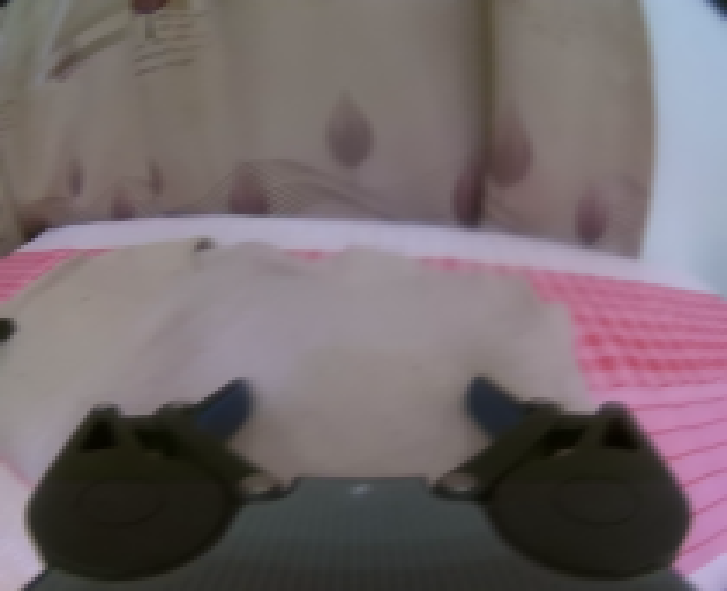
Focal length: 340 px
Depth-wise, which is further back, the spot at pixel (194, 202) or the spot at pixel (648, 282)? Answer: the spot at pixel (194, 202)
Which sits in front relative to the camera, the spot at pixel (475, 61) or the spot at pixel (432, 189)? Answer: the spot at pixel (475, 61)
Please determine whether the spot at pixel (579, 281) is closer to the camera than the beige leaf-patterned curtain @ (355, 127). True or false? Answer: true
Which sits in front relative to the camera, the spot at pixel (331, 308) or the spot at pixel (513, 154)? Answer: the spot at pixel (331, 308)
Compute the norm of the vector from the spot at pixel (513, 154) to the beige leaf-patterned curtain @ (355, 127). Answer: approximately 6.9 inches
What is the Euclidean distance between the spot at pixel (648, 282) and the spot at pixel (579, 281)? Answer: approximately 4.7 inches
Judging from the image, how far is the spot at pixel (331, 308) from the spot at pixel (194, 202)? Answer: approximately 12.4 inches
